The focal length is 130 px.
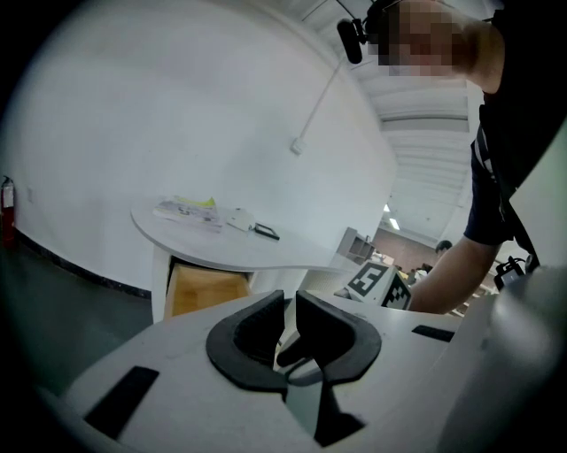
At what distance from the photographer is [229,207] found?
0.755 m

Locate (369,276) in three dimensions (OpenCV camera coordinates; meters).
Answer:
(0.117, 0.071, 0.163)

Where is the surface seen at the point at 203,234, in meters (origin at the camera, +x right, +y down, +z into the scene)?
(-0.204, 0.023, 0.299)

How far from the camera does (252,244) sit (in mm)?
401

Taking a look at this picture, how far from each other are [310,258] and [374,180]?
5.453 ft

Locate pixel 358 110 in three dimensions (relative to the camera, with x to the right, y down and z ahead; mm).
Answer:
(768, -1232, 1054)

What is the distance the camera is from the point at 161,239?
191 mm

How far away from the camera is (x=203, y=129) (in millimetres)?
548

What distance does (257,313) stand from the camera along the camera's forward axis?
0.246 feet

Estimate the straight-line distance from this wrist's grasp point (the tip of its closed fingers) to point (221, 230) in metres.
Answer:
0.329

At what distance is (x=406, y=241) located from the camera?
480.1cm

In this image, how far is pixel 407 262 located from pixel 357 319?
713.1 cm

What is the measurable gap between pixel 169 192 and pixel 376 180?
2.143 meters

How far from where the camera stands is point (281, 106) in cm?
70.5

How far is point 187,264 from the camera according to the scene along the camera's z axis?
34.2cm

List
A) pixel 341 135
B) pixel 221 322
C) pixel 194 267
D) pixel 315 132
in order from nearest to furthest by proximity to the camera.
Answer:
pixel 221 322 < pixel 194 267 < pixel 315 132 < pixel 341 135

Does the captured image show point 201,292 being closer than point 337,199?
Yes

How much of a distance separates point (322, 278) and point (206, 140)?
3.367 ft

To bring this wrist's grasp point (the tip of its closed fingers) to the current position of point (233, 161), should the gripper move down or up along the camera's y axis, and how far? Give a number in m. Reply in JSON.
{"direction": "up", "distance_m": 0.418}

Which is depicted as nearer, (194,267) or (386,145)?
(194,267)

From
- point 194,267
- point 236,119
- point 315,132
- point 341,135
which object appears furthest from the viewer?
point 341,135

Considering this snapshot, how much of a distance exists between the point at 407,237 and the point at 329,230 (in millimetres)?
5912

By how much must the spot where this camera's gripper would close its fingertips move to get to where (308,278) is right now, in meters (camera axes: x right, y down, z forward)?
(0.140, 0.292, 0.725)

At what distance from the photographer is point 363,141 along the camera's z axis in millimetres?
1219

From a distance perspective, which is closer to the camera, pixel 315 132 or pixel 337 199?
pixel 315 132

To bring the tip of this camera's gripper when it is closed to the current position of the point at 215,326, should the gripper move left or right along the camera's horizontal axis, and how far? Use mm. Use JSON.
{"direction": "left", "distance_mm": 45}

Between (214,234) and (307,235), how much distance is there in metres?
0.919
